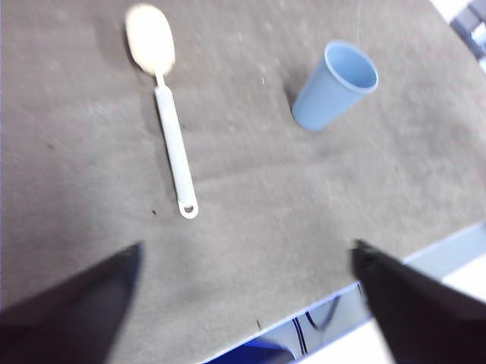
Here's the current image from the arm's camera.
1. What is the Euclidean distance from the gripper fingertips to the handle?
26.2 cm
